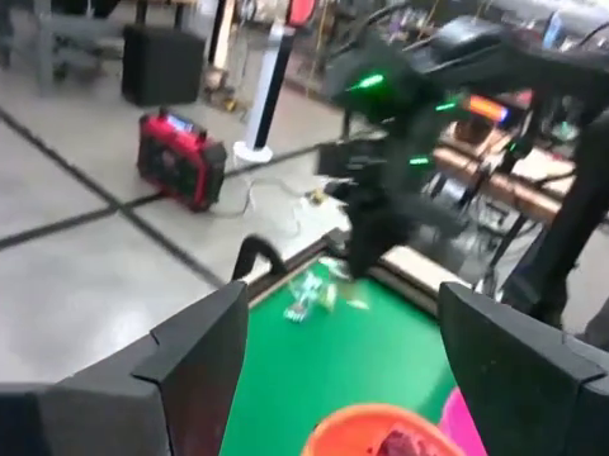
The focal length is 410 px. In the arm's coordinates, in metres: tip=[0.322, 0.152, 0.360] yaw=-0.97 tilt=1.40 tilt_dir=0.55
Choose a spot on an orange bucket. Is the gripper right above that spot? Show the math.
Orange bucket: pixel (372, 430)
Spot straight below the gripper: below the image
Error right in the image ≈ 0.121 m
Error up in the image ≈ 0.150 m
Image right, in the arm's axes = (cos(yaw), sin(yaw)) = (cos(-0.97), sin(-0.97)) = (0.565, -0.825)
Image up, in the arm's axes = (-sin(yaw), cos(yaw)) = (0.825, 0.565)
Move = error right * image right + error up * image up = 0.121 * (0.565, -0.825) + 0.150 * (0.825, 0.565) = (0.192, -0.015) m
Target = tip + move = (0.322, 0.152) + (0.192, -0.015) = (0.514, 0.137) m
Length of the move = sqrt(0.192^2 + (-0.015)^2) = 0.193 m
Lined up (within 0.02 m)? 0.193 >= 0.02, so no
